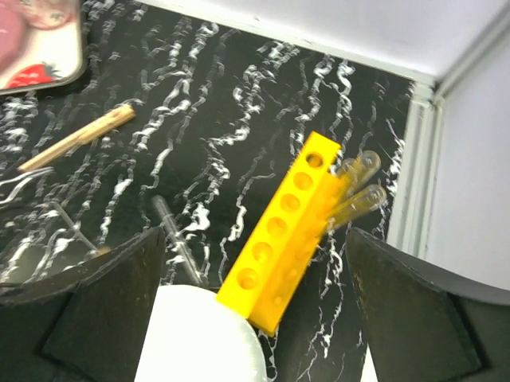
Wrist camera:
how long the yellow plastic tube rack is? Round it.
23 cm
